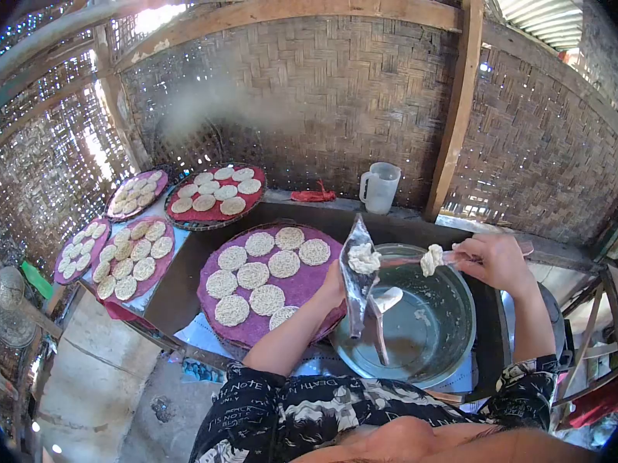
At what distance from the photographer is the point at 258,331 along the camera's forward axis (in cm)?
47.3

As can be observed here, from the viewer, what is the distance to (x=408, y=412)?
220 mm

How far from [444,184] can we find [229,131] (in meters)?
0.826

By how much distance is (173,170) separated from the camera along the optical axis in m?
0.973

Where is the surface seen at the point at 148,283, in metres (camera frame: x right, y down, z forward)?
(-0.434, 0.141, 0.523)

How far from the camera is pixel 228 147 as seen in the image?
894 millimetres

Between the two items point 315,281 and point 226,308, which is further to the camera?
point 315,281

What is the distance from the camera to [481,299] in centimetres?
53.2

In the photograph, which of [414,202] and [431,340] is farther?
[414,202]

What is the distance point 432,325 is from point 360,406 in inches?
20.28

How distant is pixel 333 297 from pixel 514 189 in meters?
0.899

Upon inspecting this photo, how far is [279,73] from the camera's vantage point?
63.8cm

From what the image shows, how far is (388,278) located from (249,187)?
549 mm

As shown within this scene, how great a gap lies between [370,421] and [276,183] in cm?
94.4

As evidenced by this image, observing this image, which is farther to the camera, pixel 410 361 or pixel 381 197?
pixel 381 197

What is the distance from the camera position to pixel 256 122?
0.800 m

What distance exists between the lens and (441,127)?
0.639 m

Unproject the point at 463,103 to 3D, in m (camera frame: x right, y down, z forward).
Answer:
(0.424, -0.352, 0.478)

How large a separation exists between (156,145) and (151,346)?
124.8 centimetres

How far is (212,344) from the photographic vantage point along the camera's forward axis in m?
0.641

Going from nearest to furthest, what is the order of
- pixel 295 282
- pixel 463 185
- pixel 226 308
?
pixel 226 308 < pixel 295 282 < pixel 463 185

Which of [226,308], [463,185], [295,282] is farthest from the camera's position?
[463,185]

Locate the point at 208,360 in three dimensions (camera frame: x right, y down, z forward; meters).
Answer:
(-0.306, 0.392, 0.595)
